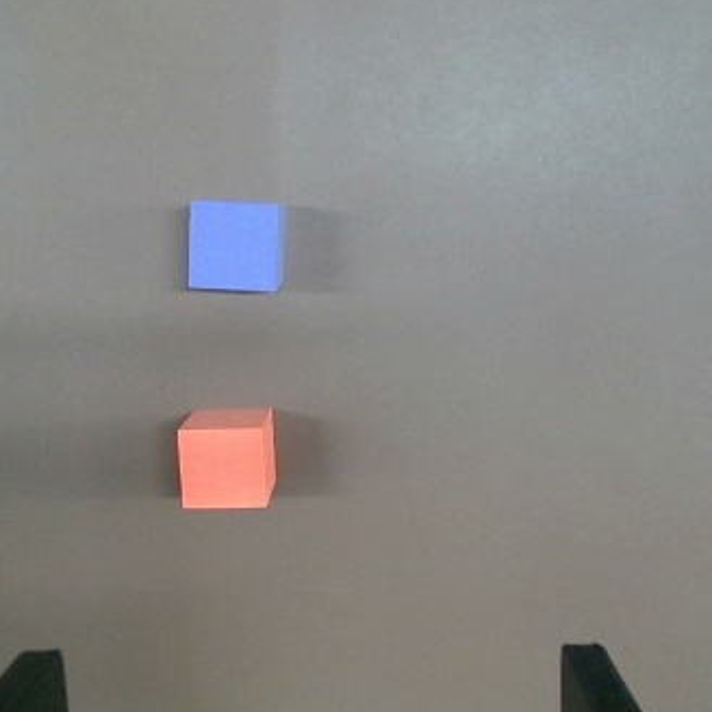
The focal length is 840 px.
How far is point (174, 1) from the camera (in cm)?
60.6
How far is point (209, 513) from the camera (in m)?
0.682
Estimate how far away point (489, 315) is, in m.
0.649
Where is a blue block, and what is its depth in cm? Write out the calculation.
Pixel: (237, 237)
Edges: (189, 247), (281, 247)
Size in the image = 281 − 189 = 92 px
True size ≈ 6.3 cm
Distance from the camera = focal length × true size ÷ size in the image = 840 × 6.3 ÷ 92 = 57.5 cm
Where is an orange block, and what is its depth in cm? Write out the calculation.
Pixel: (226, 459)
Edges: (179, 459), (274, 459)
Size in the image = 274 − 179 = 95 px
True size ≈ 6.9 cm
Distance from the camera = focal length × true size ÷ size in the image = 840 × 6.9 ÷ 95 = 61.0 cm
